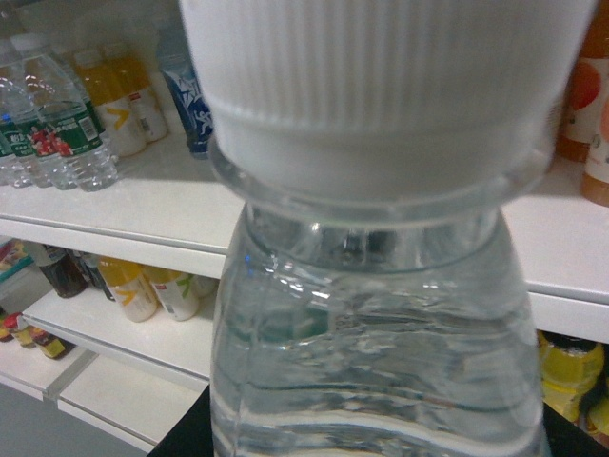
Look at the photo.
Estimate how far from the lens the spot at pixel x=561, y=287 is. In centimeters, please. 27.8 centimeters
How far would I have to move to get from the spot at pixel x=95, y=224 to the spot at pixel x=42, y=262 in a straight line (centimeters)? 45.8 centimeters
Estimate the camera's range to the spot at pixel x=95, y=224. In centimeters, please. 50.8 centimeters
Estimate the distance between the camera and the spot at pixel x=41, y=101. In centimeters, please. 52.8 centimeters
Depth to the spot at pixel x=57, y=132, please. In centimeters, please. 54.6 centimeters
Depth check: is the spot at pixel x=42, y=262 in front of the spot at pixel x=178, y=87 from the camera's point of view? True or false? false
What's the distance from my viewpoint to the spot at pixel x=24, y=284 (centimeters)? 95.2 centimeters
